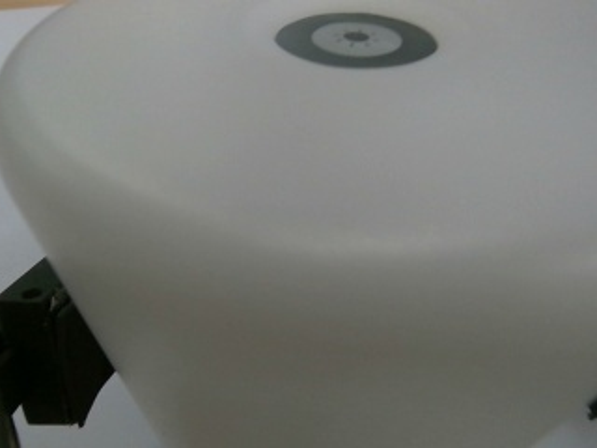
How far apart, point to point, are the point at (120, 400) and the point at (478, 266), in cm? I get 15.0 cm.
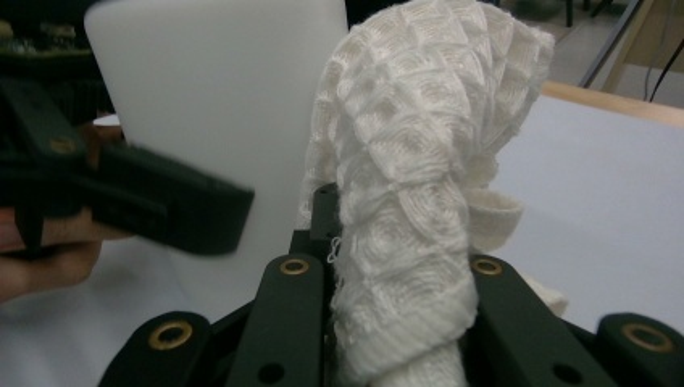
How far apart, point to point, are the point at (647, 312) and the point at (626, 142), in cm? I get 17.8 cm.
